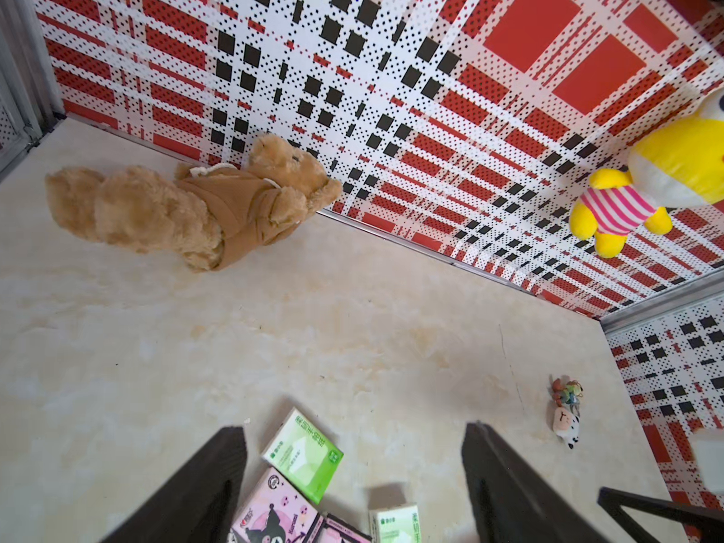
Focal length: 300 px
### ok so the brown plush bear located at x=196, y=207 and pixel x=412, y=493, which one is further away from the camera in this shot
Pixel x=412, y=493.

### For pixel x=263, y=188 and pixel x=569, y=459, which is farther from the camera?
Pixel x=569, y=459.

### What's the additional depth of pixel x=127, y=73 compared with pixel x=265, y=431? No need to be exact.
2 in.

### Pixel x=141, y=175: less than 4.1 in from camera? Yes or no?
No.

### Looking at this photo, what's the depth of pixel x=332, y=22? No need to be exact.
14 in.

